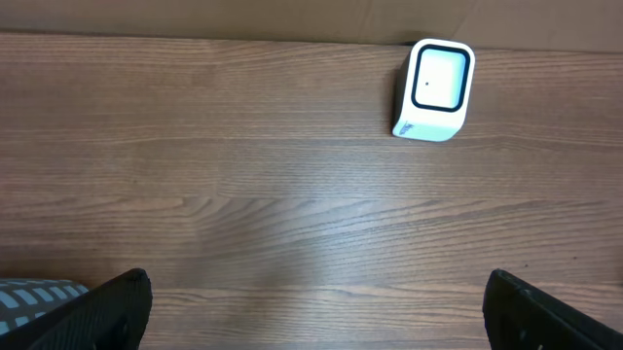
Is distance camera to the surface at x=378, y=28 smaller than 90 cm? Format: JSON
Answer:
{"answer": true}
What's the range from the camera to the surface at x=433, y=312? (Unit: cm) Format: JSON
Answer:
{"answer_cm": 44.0}
How far back from the lens is the surface at x=285, y=122? (Unit: cm) Format: JSON
Answer:
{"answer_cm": 48.1}
how far apart the surface at x=433, y=312 and the surface at x=282, y=81
(Unit: cm) Format: JSON
Answer:
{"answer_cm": 40.7}
Guess how far the surface at x=282, y=81 is from the lens. (Unit: cm) Format: JSON
Answer:
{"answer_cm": 49.4}
Is the surface at x=200, y=53 further back in the scene than the surface at x=431, y=81? Format: JSON
Answer:
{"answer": true}
The surface at x=357, y=292: more than 80 cm from the lens or not? Format: JSON
Answer:
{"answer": false}
